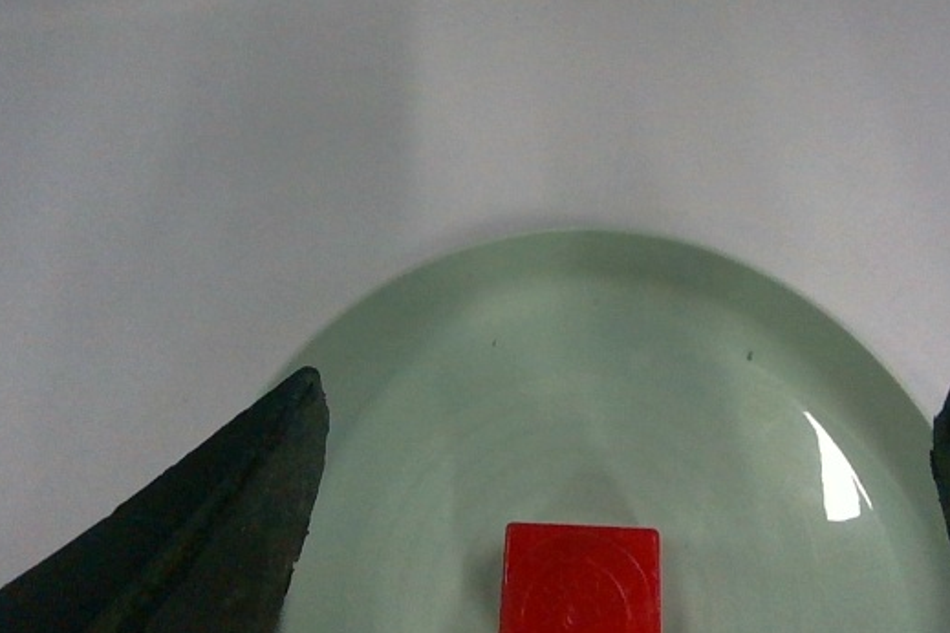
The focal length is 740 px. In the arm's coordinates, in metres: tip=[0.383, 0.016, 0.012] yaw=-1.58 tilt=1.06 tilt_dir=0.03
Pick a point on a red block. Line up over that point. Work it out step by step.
Red block: pixel (581, 586)
Where the gripper would land: (622, 513)
Gap right in the picture ≈ -0.009 m
Gap up in the picture ≈ -0.018 m
Picture right, in the arm's axes = (cos(yaw), sin(yaw)) = (cos(-1.58), sin(-1.58)) = (-0.009, -1.000)
Picture up, in the arm's axes = (-sin(yaw), cos(yaw)) = (1.000, -0.009)
Move = gap right · picture right + gap up · picture up = -0.009 · (-0.009, -1.000) + (-0.018) · (1.000, -0.009) = (-0.018, 0.009) m
Target = tip + move = (0.383, 0.016) + (-0.018, 0.009) = (0.365, 0.025) m
Length of the move = √((-0.018)² + 0.009²) = 0.02012 m
Lined up before moving (within 0.02 m)? 0.02012 ≥ 0.02, so no
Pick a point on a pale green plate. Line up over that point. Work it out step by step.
Pale green plate: pixel (570, 308)
Where the gripper would land: (622, 513)
Gap right in the picture ≈ -0.012 m
Gap up in the picture ≈ 0.054 m
Picture right, in the arm's axes = (cos(yaw), sin(yaw)) = (cos(-1.58), sin(-1.58)) = (-0.009, -1.000)
Picture up, in the arm's axes = (-sin(yaw), cos(yaw)) = (1.000, -0.009)
Move = gap right · picture right + gap up · picture up = -0.012 · (-0.009, -1.000) + 0.054 · (1.000, -0.009) = (0.054, 0.012) m
Target = tip + move = (0.383, 0.016) + (0.054, 0.012) = (0.437, 0.028) m
Length of the move = √(0.054² + 0.012²) = 0.055 m
Lined up before moving (within 0.02 m)? 0.055 ≥ 0.02, so no
